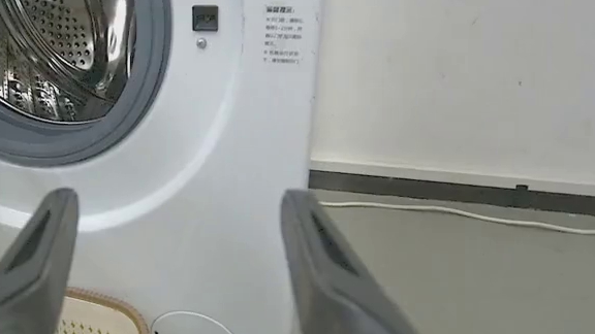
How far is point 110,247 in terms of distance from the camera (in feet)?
1.769

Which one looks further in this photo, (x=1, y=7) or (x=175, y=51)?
(x=1, y=7)

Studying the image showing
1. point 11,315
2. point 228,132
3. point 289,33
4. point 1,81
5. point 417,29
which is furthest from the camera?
point 417,29

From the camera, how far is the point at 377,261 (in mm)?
932

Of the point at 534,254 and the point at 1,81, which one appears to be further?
the point at 534,254

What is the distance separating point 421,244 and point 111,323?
0.602m

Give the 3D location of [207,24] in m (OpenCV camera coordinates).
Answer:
(-0.077, -0.124, 0.433)

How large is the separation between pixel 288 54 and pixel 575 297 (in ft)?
2.301

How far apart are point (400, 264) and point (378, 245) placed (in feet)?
0.176

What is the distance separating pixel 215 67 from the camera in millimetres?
450

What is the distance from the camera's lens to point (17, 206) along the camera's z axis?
1.778 ft

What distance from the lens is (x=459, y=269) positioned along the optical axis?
0.933m

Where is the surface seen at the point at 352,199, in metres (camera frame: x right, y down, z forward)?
(0.106, 0.064, 1.087)

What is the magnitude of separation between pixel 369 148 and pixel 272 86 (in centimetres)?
64.2

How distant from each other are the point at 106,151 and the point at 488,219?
31.10 inches

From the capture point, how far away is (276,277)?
0.539m

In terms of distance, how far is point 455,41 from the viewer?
952 millimetres

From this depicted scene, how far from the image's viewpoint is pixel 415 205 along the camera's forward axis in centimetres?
108.2

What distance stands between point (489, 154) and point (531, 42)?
210mm

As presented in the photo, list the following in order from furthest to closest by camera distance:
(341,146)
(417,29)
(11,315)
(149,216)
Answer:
(341,146) > (417,29) > (149,216) > (11,315)

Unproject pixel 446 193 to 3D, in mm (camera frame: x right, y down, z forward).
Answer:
(280, 50, 1089)

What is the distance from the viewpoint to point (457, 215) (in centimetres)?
107.3

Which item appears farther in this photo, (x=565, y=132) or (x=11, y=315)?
(x=565, y=132)
